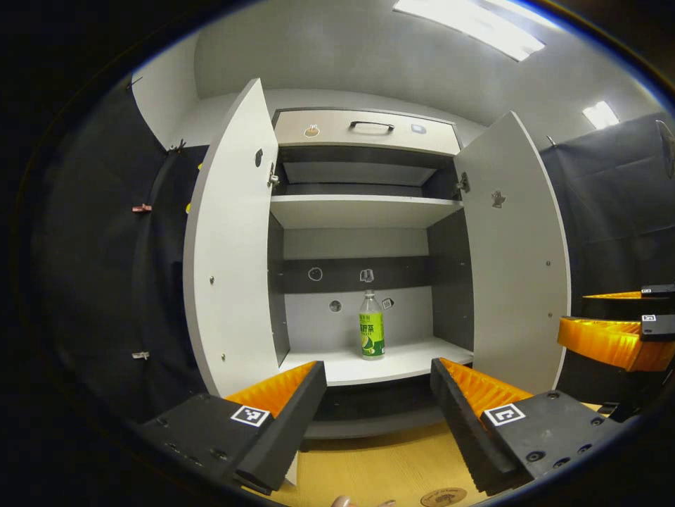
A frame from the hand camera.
The distance between the camera and point column 342, row 124 comes out to 20.6 inches.
Weighing point column 540, row 222 against point column 388, row 153 for camera distance, the nearer is point column 540, row 222.
The green label located at column 371, row 327 lies at roughly 21.6 inches from the camera.
Between the dark handle located at column 373, row 123 and point column 511, row 367, the one that comes first in depth is point column 511, row 367.
